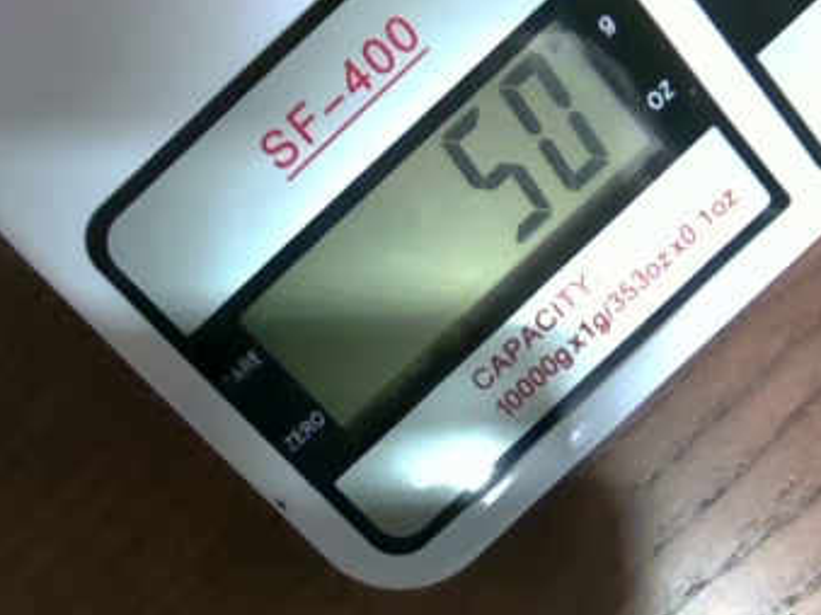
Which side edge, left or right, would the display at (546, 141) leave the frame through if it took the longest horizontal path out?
Left.

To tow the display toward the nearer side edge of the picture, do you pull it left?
No.

